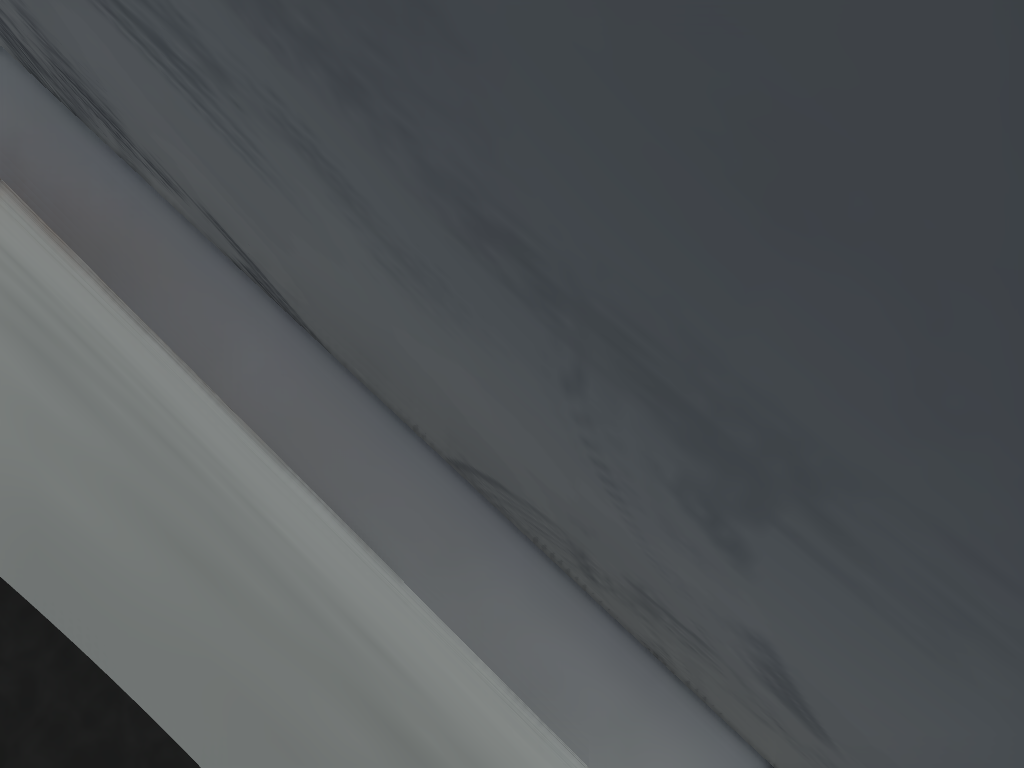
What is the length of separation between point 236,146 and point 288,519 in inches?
29.17

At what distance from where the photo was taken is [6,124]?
1575mm

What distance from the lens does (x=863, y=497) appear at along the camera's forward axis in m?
0.389

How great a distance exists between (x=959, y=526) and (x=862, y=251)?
137mm

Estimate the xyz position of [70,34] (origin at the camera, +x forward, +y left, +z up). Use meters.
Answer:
(1.001, 0.473, 0.374)

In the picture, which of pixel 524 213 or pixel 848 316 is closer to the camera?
pixel 848 316

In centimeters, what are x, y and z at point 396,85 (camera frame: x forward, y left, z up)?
(43.3, 5.3, 13.8)

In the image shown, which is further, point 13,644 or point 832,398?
point 13,644

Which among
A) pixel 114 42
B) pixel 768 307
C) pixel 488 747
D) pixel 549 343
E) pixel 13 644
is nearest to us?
pixel 488 747

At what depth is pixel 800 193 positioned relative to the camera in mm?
268

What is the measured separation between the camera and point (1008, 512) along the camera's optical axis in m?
0.313

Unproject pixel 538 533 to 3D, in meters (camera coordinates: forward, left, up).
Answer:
(1.179, -0.033, -0.189)

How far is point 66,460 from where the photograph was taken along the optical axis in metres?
0.032

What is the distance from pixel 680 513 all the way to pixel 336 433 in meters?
0.822

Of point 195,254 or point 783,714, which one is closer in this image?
point 783,714

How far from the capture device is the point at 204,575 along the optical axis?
0.035 metres

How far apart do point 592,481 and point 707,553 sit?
0.126 m

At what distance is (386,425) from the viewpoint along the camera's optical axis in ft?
4.442

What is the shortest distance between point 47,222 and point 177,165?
1.655 feet

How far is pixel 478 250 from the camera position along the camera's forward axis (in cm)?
52.2

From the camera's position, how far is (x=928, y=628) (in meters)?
0.443

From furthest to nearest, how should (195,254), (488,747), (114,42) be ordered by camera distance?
(195,254) > (114,42) > (488,747)

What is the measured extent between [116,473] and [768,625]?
67.8 cm
